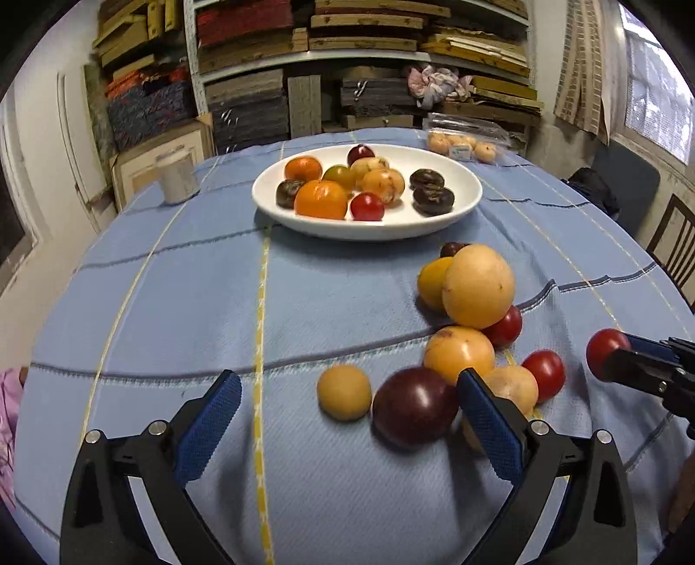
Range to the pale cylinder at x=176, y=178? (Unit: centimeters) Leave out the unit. 32.7
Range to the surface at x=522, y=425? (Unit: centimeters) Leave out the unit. 6.6
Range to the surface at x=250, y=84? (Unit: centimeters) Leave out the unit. 93.1
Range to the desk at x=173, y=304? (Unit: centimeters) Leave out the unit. 19.5
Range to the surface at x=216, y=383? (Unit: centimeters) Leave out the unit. 9.5
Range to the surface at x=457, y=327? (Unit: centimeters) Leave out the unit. 13.9
